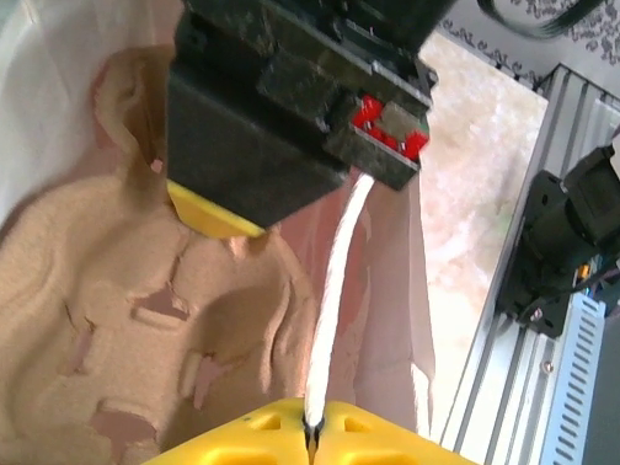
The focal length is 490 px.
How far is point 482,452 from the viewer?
399mm

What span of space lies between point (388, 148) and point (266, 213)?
0.05m

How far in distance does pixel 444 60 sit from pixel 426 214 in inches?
9.40

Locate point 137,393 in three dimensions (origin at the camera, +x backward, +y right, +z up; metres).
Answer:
(-0.164, -0.060, -0.055)

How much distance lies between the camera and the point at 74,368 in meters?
0.16

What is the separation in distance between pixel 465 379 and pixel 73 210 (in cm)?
37.1

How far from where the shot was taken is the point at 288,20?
9.8 centimetres

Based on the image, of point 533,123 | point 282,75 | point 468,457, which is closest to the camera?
point 282,75

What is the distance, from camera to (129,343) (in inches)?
6.73

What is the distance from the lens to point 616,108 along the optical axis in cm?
67.5

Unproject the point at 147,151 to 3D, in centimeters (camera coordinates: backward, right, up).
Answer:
(-22.3, -7.5, 3.7)

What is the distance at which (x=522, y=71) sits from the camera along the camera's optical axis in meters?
0.72

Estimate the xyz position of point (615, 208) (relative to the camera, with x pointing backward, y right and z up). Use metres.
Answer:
(-0.389, 0.247, 0.019)

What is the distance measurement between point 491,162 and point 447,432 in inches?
12.21

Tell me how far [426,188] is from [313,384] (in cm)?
45.2

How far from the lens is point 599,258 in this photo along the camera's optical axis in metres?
0.51

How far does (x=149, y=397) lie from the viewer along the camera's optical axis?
0.542 feet

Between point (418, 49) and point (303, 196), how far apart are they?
0.173ft

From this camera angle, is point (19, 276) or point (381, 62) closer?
point (381, 62)

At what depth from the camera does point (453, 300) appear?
46.1 cm

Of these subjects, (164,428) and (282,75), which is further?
(164,428)

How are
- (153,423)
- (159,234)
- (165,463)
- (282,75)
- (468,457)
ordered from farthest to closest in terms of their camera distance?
(468,457) > (159,234) > (153,423) > (282,75) > (165,463)

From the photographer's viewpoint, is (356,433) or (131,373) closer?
(356,433)
